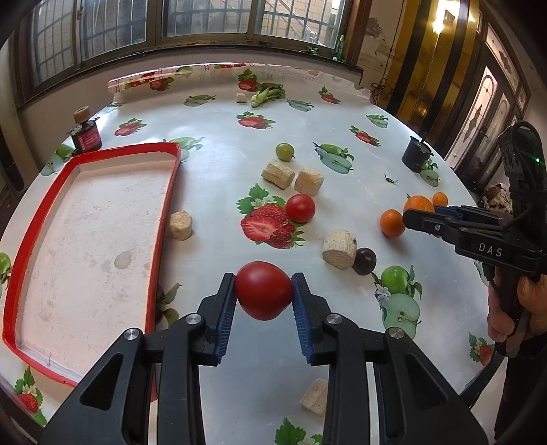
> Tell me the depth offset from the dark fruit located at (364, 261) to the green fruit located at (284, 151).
approx. 0.103 m
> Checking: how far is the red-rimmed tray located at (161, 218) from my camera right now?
approx. 0.179 m
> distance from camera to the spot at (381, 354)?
approx. 0.061 m
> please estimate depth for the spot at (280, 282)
approx. 0.108 m
